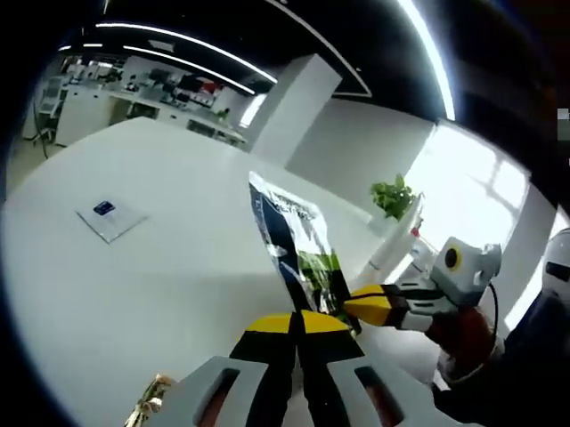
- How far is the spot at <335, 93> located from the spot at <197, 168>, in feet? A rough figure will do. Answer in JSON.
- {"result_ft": 14}
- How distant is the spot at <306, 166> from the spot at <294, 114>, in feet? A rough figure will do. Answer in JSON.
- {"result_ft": 4}
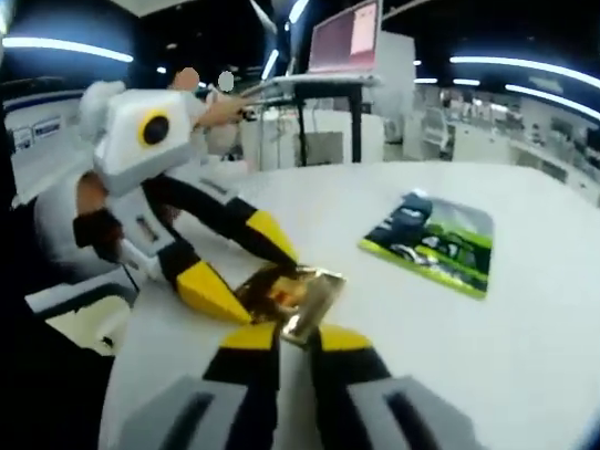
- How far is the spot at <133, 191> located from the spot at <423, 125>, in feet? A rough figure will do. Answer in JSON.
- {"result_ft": 12}
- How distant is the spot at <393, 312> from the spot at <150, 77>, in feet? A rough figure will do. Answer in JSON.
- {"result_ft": 18}
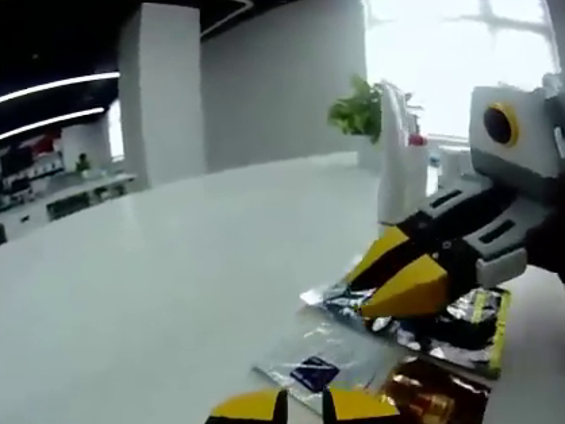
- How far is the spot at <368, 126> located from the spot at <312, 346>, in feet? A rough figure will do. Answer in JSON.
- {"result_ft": 3}
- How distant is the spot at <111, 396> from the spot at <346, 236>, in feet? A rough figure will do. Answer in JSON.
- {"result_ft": 1}
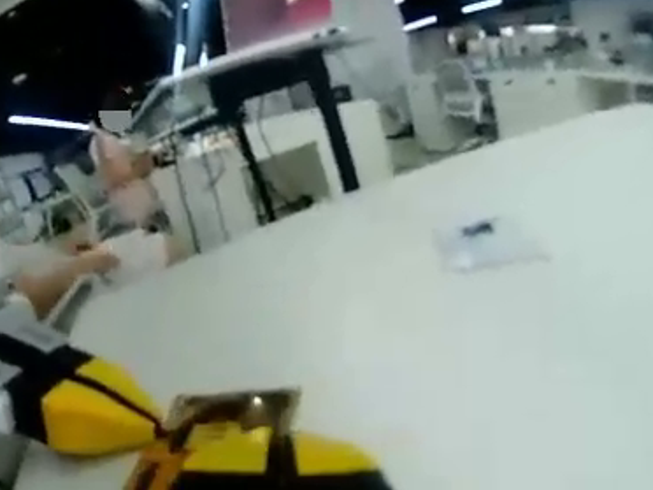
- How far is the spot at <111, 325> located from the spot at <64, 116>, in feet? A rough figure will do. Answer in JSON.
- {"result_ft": 18}
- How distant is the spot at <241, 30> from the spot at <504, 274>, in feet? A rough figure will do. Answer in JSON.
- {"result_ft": 2}
